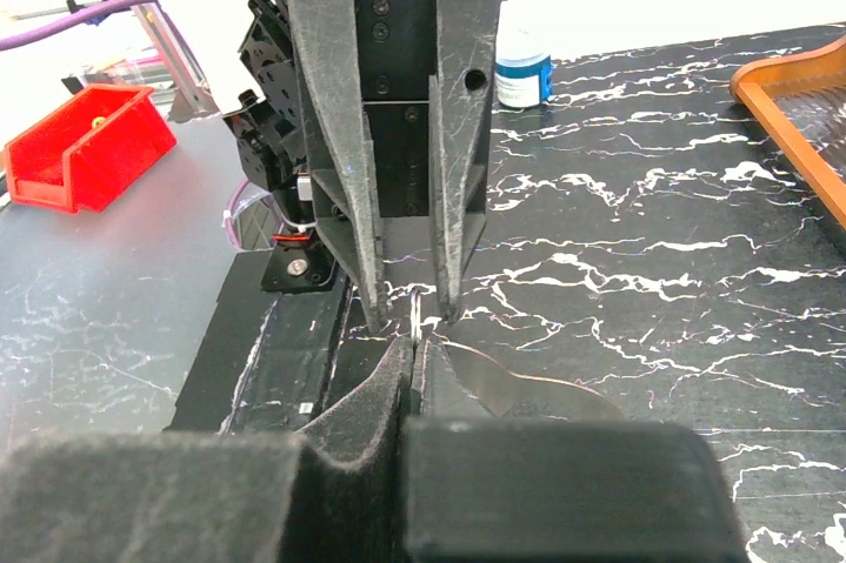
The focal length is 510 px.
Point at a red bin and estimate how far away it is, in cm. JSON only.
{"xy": [91, 147], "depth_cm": 58.0}
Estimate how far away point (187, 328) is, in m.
0.46
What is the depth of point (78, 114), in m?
0.67
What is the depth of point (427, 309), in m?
0.42
